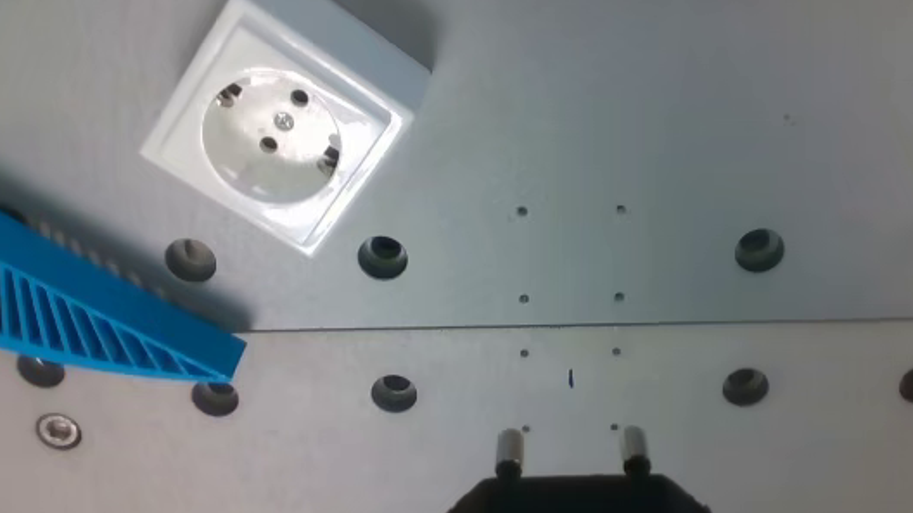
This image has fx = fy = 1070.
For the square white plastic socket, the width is 2.3 inches.
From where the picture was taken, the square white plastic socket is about 12.9 inches away.
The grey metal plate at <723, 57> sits 14.0 inches from the camera.
